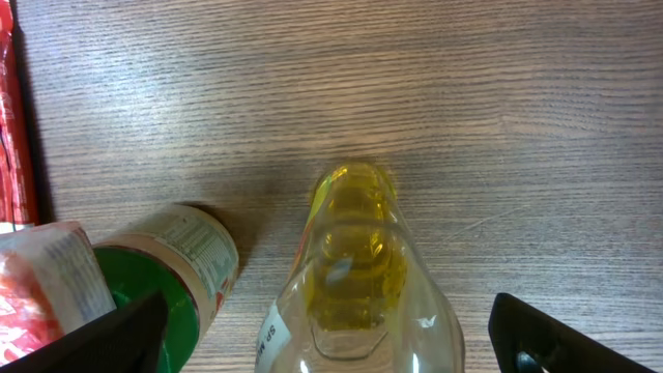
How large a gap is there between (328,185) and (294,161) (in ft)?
0.076

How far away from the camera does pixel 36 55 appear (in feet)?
0.589

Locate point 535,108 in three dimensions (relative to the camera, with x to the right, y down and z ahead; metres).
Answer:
(0.105, -0.039, 0.170)

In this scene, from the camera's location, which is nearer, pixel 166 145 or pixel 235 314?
pixel 166 145

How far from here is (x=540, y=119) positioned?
171mm

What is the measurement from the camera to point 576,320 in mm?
198

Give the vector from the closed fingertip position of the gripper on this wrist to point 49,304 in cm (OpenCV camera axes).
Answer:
(-7.6, -0.3, -0.4)

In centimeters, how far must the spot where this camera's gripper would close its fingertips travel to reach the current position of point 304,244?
9.8

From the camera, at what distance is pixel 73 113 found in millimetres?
186

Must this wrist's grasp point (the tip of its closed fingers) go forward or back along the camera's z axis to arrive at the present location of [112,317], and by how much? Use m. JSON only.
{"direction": "back", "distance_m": 0.021}

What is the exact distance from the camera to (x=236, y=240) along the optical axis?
19.9 cm

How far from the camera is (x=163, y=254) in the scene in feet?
0.464

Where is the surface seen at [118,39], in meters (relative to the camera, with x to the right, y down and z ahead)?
(-0.110, -0.077, 0.175)

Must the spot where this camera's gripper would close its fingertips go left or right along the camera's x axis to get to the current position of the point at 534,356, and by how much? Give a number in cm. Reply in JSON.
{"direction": "right", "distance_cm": 4.7}

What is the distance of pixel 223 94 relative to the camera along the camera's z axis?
0.178m

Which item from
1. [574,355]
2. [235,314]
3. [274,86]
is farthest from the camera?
[235,314]

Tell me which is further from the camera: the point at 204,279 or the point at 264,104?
the point at 264,104

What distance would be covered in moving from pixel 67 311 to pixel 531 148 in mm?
205

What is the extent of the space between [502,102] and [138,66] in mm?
191

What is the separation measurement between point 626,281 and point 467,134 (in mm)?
128

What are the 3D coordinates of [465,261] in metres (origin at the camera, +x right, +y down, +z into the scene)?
(0.079, 0.044, 0.193)

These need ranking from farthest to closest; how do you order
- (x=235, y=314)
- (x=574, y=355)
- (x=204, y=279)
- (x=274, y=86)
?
(x=235, y=314), (x=274, y=86), (x=204, y=279), (x=574, y=355)

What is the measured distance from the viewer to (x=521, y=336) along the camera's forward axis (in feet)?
0.261

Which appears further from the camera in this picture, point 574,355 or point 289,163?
point 289,163

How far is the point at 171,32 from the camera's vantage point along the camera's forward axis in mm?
172

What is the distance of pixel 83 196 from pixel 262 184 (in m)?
0.110

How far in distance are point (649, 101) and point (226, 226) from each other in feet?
0.757
